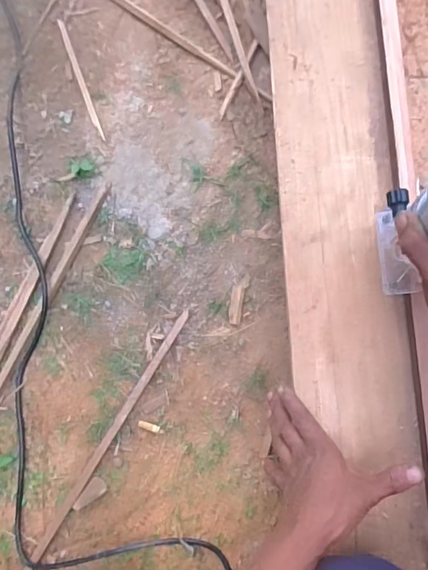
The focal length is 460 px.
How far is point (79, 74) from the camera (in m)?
0.673
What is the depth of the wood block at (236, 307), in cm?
61.3
